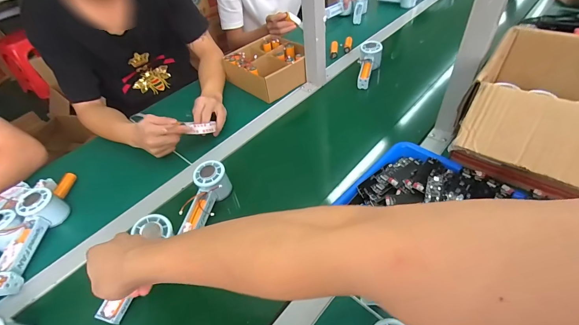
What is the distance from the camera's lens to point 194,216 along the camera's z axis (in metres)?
0.491

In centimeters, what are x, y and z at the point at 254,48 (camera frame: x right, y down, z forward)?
(-10.2, -33.2, 84.9)

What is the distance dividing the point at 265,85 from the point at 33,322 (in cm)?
60.1

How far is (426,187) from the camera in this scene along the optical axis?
0.453m

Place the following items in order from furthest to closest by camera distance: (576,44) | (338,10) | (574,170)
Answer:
(338,10) → (576,44) → (574,170)

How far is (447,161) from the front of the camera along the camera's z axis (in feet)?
1.655

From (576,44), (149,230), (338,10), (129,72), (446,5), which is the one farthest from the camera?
(446,5)

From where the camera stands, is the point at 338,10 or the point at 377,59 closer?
the point at 377,59

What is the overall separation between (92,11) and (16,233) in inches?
21.02

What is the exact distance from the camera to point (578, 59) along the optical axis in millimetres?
503

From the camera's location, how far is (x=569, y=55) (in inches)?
20.00

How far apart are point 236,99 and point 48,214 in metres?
0.495

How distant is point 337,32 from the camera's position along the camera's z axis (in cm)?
117.5

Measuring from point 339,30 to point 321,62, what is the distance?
1.744 feet

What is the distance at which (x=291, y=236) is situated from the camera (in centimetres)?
22.0

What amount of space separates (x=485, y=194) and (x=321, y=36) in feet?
1.607

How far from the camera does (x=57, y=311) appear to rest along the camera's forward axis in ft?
1.471

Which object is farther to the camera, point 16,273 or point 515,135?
point 16,273

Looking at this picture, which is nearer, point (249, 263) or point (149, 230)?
point (249, 263)

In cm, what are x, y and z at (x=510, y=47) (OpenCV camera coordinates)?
(42.0, -21.9, 54.8)

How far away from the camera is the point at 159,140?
592 millimetres

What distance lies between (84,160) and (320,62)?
1.997 feet

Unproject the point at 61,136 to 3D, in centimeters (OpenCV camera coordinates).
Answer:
(-121.6, -14.1, 155.2)
